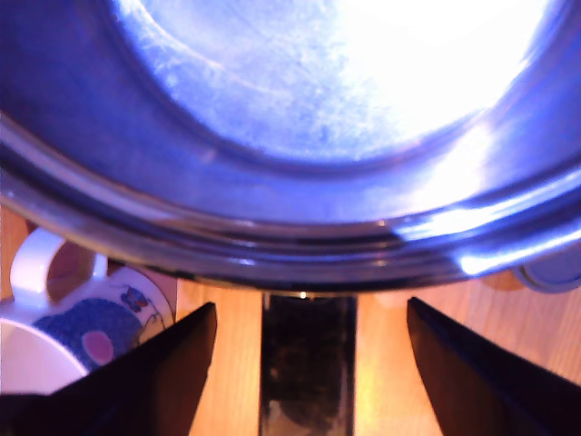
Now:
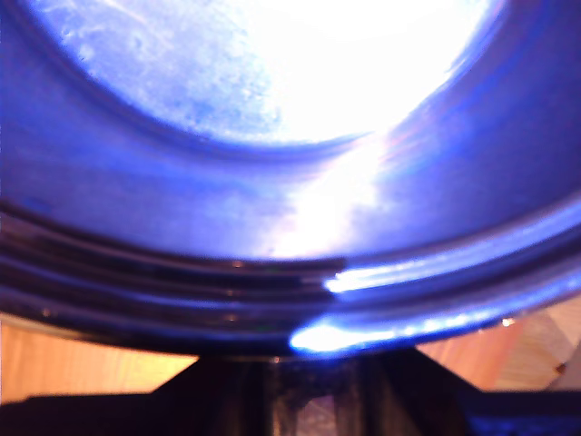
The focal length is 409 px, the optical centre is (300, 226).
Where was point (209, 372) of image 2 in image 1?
on the gripper
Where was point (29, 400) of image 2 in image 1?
on the gripper
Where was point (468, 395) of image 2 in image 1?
on the gripper
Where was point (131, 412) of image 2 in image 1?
on the gripper
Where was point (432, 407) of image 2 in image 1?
on the gripper
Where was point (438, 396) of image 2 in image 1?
on the gripper
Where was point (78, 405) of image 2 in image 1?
on the gripper
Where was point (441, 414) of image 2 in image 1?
on the gripper
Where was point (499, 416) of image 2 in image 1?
on the gripper
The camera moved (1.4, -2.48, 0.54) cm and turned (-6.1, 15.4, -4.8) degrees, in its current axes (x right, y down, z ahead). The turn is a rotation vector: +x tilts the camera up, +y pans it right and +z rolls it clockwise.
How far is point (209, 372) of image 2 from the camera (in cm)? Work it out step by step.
Match in image 1: it moves with the camera, so can't triangulate
Estimated depth ≈ 8.8 cm
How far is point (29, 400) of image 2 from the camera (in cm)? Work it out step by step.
Match in image 1: it moves with the camera, so can't triangulate
Estimated depth ≈ 5.7 cm
